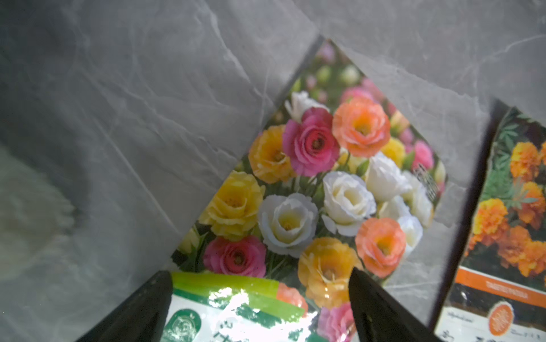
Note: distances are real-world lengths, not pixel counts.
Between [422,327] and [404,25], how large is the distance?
5.61 inches

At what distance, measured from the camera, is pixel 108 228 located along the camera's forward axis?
91 millimetres

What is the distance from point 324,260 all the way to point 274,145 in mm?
67

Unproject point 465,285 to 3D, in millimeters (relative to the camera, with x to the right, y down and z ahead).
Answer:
(144, 75, 136)

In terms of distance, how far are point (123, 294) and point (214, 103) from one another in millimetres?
100

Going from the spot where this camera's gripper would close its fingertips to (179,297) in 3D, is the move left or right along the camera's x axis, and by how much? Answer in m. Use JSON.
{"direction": "left", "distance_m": 0.044}

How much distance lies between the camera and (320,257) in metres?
0.108

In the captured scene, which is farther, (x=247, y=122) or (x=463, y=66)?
(x=463, y=66)

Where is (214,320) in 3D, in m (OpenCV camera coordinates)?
(-0.026, 0.074, 0.101)

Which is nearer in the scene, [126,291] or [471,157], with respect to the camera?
[126,291]

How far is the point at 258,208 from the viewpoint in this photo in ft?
0.336

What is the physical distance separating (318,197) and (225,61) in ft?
0.272

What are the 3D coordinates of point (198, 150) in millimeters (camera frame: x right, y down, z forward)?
(-33, -10, 96)

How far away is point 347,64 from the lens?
10.7 centimetres

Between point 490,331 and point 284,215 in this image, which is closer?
point 284,215

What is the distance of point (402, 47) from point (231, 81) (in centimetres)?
10.5

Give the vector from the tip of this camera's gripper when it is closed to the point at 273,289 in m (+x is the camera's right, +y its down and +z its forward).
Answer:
(0.005, 0.010, 0.010)

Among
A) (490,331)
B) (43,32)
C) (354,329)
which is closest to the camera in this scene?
(43,32)

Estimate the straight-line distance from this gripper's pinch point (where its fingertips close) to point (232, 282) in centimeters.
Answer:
1.8

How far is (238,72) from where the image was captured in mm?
98

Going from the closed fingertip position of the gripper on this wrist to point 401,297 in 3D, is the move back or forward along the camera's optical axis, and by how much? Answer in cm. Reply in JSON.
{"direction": "back", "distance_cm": 2.4}

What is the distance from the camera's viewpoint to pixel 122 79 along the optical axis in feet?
0.289

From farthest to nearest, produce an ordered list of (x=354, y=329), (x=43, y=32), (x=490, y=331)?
(x=490, y=331), (x=354, y=329), (x=43, y=32)

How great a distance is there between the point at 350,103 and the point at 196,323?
13.9cm

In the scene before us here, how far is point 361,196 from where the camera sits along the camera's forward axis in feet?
0.364

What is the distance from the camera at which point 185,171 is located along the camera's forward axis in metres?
0.096

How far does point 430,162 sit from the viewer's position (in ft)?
0.390
